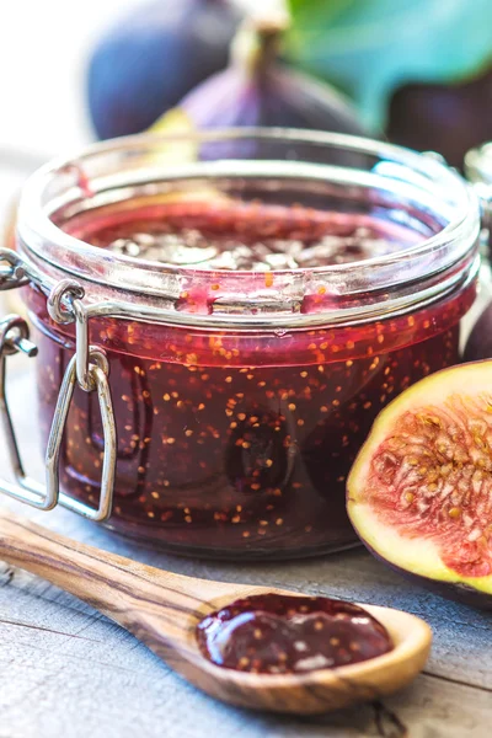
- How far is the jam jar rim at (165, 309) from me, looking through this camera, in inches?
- 12.3 in.
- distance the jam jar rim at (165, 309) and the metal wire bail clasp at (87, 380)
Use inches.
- 0.8 in.
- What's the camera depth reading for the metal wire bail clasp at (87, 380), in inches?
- 12.3 in.
